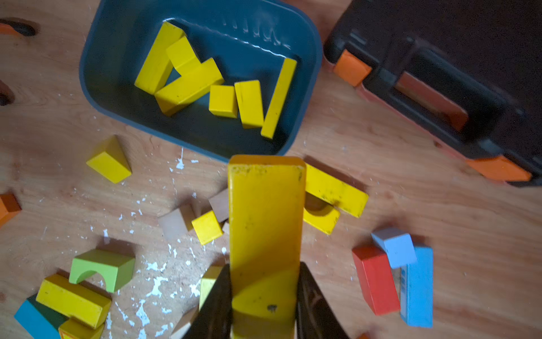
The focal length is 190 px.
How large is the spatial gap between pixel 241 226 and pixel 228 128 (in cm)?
19.8

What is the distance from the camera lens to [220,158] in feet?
0.624

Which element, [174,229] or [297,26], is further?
[174,229]

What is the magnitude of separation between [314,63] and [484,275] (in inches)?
12.49

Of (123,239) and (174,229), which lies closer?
(174,229)

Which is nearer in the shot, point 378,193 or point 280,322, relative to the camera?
point 280,322

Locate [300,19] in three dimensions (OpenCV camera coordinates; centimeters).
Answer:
(3.5, -13.8, 19.2)

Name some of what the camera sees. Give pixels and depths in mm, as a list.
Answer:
- long yellow bar (266, 211): 74 mm
- black tool case (440, 88): 211 mm

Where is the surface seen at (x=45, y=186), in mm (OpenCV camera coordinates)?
(-319, 27, 275)

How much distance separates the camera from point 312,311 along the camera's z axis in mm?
67

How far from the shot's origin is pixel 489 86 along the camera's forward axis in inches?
7.31

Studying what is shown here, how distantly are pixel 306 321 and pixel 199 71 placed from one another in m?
0.260

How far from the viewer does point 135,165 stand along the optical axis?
0.268 metres

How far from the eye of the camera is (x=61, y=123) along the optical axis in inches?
10.91

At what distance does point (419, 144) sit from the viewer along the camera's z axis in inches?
9.65

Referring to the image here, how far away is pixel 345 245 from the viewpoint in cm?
24.6

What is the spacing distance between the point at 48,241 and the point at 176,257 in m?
0.191

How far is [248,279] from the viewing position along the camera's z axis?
8.1cm
